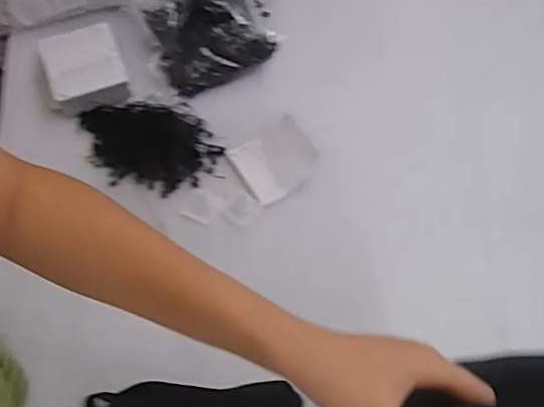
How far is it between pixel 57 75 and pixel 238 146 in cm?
24.2

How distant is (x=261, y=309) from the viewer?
33.0 cm

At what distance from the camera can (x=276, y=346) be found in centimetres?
31.8

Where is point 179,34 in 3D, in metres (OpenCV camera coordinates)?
(-0.120, -0.215, 0.758)

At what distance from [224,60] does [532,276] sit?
502mm

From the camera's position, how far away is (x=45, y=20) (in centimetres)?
80.2

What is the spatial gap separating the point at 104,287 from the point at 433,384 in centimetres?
21.7

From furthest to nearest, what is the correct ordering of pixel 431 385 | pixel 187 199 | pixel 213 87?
1. pixel 213 87
2. pixel 187 199
3. pixel 431 385

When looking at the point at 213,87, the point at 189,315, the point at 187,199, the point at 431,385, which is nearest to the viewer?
the point at 431,385

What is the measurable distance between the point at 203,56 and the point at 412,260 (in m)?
0.414

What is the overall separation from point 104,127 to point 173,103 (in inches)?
3.70

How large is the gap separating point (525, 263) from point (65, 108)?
2.121 ft

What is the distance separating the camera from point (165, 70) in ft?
2.550

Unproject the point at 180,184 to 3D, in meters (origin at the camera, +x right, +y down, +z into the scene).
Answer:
(-0.114, -0.021, 0.706)

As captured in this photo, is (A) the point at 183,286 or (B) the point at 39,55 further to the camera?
(B) the point at 39,55

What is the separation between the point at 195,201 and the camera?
2.303ft

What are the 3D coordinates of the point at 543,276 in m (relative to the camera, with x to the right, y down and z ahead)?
(0.366, 0.099, 0.746)

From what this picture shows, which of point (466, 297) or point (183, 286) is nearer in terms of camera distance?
point (183, 286)

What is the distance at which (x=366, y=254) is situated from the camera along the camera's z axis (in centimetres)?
85.8

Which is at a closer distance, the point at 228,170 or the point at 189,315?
the point at 189,315

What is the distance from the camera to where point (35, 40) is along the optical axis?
76.9cm

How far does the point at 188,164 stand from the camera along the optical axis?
0.722 meters

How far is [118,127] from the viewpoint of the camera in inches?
29.04
